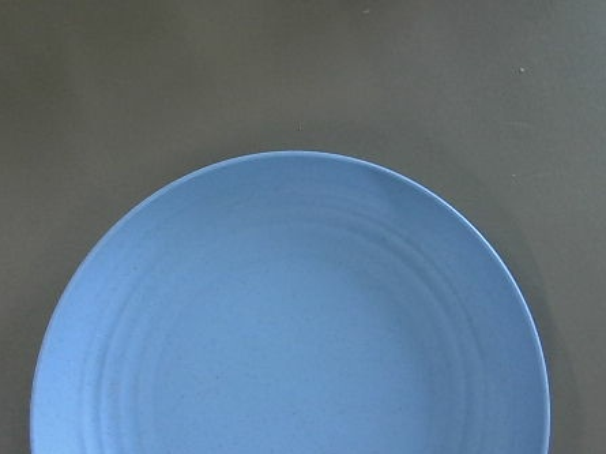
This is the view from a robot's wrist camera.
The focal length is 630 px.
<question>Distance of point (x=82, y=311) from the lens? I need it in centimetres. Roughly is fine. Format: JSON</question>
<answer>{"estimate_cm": 29}</answer>
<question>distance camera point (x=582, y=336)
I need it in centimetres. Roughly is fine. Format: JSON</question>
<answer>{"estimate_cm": 31}</answer>
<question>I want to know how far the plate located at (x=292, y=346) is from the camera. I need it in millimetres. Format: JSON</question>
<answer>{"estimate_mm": 308}</answer>
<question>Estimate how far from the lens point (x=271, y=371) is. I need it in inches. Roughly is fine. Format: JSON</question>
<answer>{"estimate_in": 12}</answer>
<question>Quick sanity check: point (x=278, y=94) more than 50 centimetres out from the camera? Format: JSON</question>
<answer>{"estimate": false}</answer>
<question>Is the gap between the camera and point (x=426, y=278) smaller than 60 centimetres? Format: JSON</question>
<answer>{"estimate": true}</answer>
